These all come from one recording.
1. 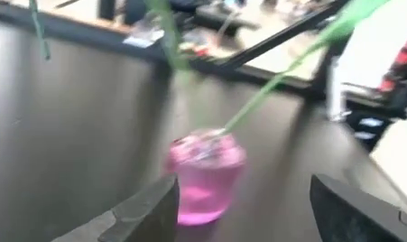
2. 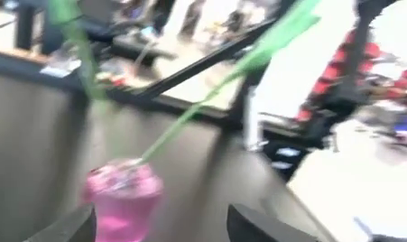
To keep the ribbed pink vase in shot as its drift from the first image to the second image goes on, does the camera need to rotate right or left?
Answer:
left
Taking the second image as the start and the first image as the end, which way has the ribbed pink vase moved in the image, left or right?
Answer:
right
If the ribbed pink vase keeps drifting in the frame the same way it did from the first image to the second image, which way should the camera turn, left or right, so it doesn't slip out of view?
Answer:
left
